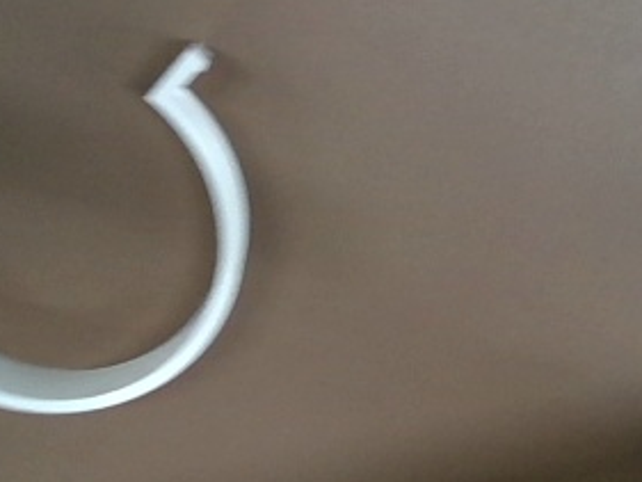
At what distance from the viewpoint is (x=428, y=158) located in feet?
1.196

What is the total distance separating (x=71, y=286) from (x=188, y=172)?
0.073m

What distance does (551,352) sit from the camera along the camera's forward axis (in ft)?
1.301

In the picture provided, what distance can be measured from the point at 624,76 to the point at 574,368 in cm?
13.2

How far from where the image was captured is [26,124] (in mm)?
355

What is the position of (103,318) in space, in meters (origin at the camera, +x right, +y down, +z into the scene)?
(-0.094, 0.033, 0.385)

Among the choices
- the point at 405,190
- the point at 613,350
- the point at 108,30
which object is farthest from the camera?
the point at 613,350

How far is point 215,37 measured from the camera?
345mm

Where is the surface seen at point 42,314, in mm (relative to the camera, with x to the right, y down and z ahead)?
(-120, 31, 384)

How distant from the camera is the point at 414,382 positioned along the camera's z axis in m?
0.400

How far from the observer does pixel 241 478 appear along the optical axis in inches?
16.33

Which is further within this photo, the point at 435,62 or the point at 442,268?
the point at 442,268

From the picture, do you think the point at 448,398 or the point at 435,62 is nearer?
the point at 435,62

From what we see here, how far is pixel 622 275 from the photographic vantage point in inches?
15.13

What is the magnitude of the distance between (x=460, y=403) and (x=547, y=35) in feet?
0.547

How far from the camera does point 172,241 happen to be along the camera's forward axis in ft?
1.227

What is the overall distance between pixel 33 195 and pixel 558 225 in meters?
0.220

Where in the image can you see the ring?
[231, 231]
